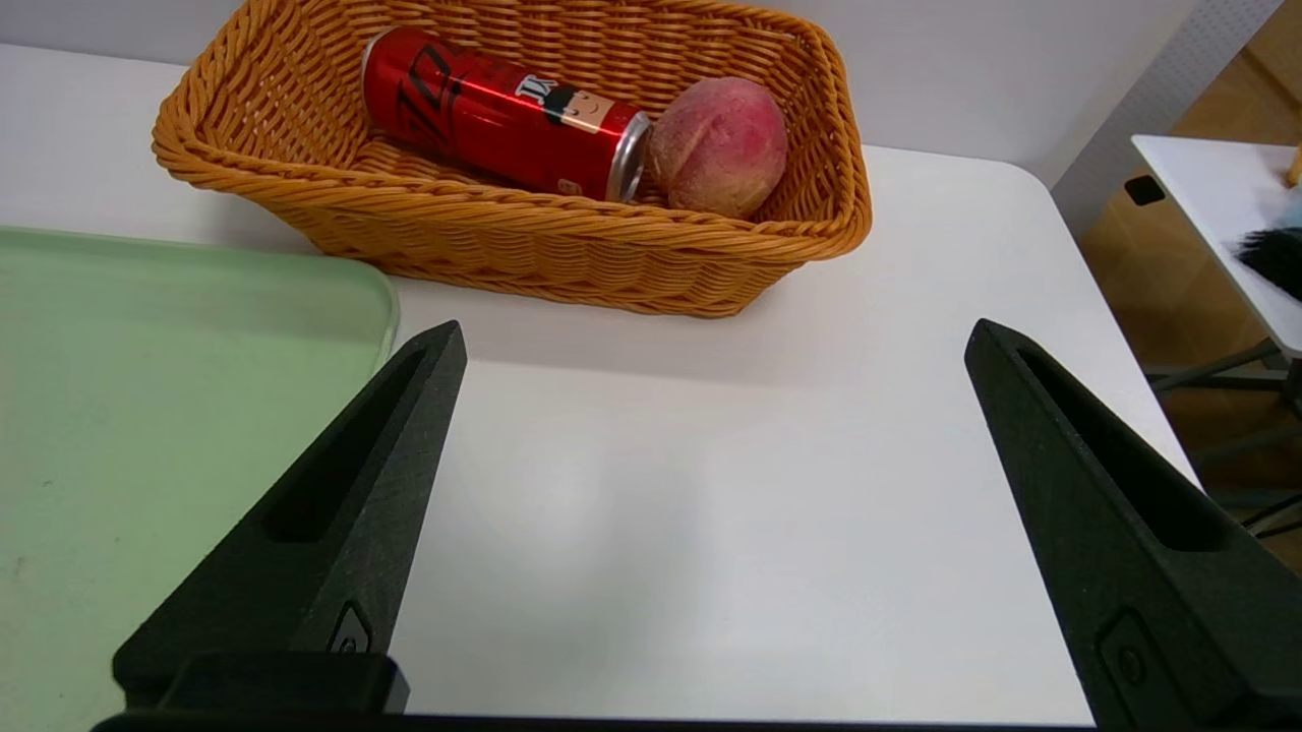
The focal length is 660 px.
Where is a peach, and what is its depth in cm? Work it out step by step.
Location: (716, 150)
Opposite edges: (652, 133), (786, 156)
Size in the image = √((786 - 652)² + (156 - 133)²) = 136 px
Physical size ≈ 7.1 cm
Distance = focal length × physical size / size in the image = 660 × 7.1 / 136 = 34.5 cm
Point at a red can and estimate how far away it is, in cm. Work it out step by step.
Location: (485, 113)
Opposite edges: (362, 69), (642, 168)
Size in the image = √((642 - 362)² + (168 - 69)²) = 297 px
Physical size ≈ 15.8 cm
Distance = focal length × physical size / size in the image = 660 × 15.8 / 297 = 35.1 cm
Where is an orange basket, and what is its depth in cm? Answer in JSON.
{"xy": [264, 135], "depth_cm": 31.1}
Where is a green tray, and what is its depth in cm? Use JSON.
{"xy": [191, 352], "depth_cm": 30.4}
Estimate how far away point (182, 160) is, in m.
0.254
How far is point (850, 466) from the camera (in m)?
0.318
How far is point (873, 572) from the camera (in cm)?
28.6
